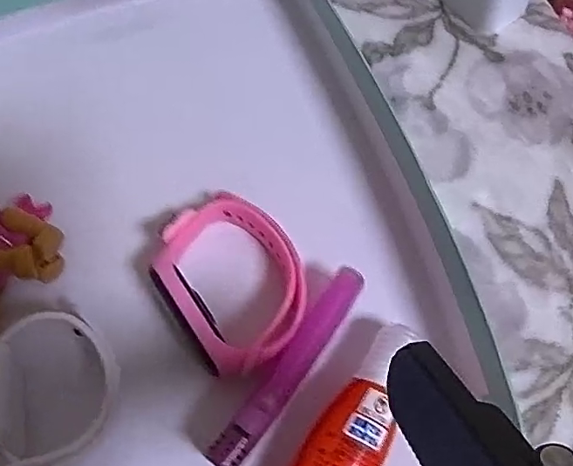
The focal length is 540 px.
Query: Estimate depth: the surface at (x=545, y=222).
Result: I'd estimate 222 millimeters.
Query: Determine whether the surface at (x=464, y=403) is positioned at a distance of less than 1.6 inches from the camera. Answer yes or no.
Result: No.
